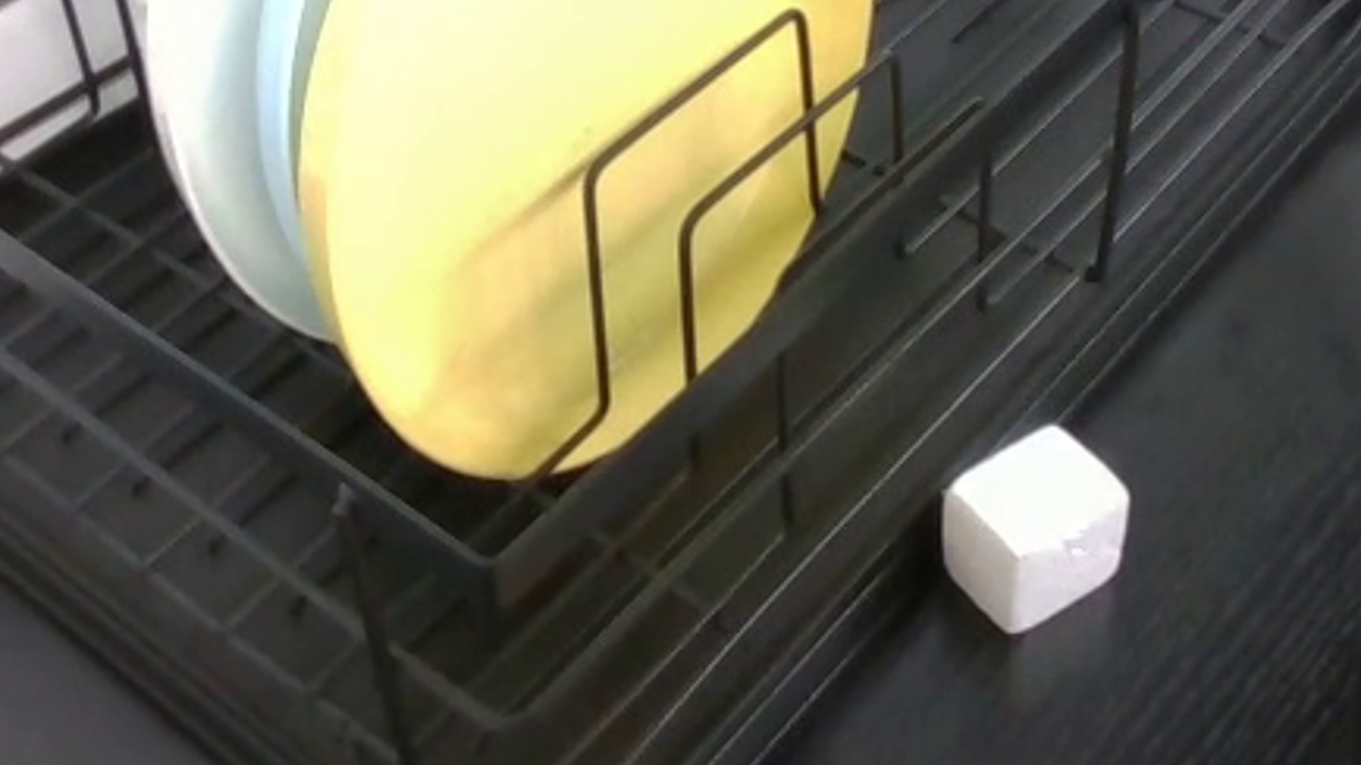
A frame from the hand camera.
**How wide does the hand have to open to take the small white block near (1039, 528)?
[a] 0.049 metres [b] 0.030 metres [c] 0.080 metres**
a

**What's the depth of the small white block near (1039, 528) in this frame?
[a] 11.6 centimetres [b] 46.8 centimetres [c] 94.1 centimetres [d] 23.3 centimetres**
b

